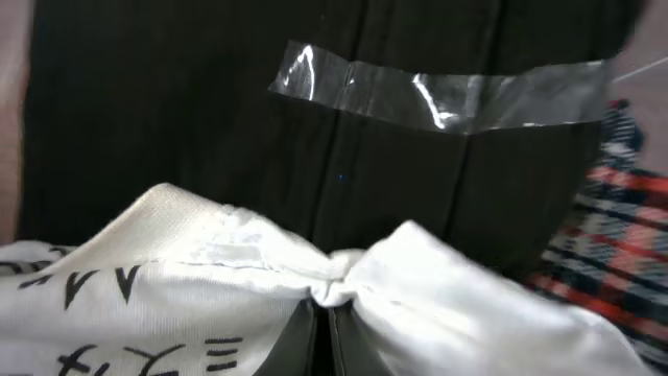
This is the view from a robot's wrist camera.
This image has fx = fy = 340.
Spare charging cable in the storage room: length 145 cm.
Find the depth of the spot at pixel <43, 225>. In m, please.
0.140m
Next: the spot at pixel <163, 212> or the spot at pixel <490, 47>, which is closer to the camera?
the spot at pixel <163, 212>
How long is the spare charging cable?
145 cm
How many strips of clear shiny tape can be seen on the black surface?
Just one
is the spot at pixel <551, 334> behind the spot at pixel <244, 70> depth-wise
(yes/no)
no
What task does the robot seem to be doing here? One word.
Grasping
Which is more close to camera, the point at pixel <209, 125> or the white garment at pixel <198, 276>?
the white garment
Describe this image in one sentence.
A close-up of white fabric with black markings bunched up at the gripper, in front of a black surface with a strip of clear tape, with plaid cloth off to the right.
